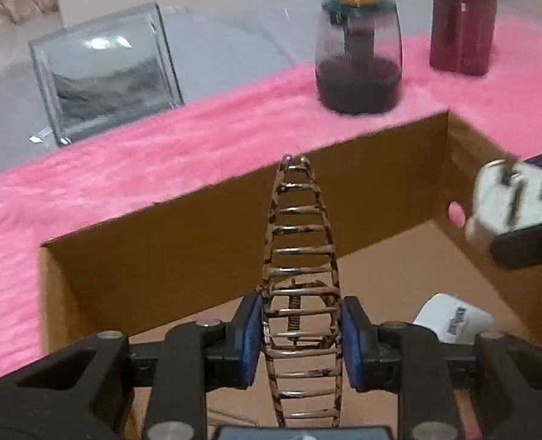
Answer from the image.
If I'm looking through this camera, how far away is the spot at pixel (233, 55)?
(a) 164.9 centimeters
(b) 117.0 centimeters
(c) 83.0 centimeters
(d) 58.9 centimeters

c

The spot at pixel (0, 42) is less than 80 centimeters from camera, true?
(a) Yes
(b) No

b

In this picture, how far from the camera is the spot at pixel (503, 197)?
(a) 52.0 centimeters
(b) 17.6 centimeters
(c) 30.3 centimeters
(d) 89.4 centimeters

b

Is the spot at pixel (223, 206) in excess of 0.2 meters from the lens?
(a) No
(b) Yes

b

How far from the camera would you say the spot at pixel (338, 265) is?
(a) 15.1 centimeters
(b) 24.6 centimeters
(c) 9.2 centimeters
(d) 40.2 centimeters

d

